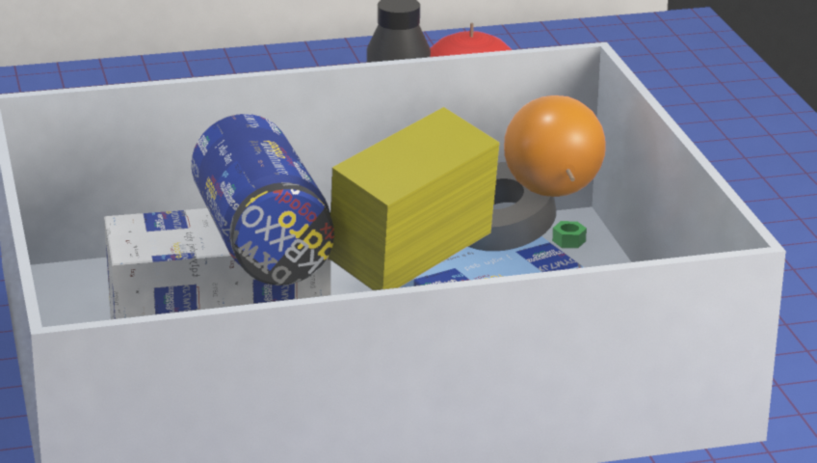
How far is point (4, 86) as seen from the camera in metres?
1.635

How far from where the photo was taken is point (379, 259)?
1165mm

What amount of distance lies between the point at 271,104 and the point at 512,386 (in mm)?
306

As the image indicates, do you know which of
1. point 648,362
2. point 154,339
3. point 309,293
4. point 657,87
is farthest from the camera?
point 657,87

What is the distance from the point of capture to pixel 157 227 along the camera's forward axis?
4.175ft

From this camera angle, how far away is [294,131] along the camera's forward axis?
4.520ft

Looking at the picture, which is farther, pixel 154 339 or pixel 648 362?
pixel 648 362

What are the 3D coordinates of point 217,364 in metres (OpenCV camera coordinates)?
(-0.098, 0.068, 1.098)

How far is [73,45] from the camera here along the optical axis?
180.9 centimetres

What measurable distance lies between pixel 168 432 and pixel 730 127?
2.037 feet

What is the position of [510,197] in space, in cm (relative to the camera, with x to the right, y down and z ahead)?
(6.4, -2.2, 136.4)

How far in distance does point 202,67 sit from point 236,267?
453mm

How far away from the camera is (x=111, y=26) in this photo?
1810mm

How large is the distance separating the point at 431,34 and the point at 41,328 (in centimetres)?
72.7

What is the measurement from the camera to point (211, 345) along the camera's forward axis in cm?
109.2

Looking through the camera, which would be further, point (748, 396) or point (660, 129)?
point (660, 129)

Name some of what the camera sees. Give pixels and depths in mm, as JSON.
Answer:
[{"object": "nut", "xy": [569, 234], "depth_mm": 1398}, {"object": "jar", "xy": [262, 200], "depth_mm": 1157}]

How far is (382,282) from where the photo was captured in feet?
3.843
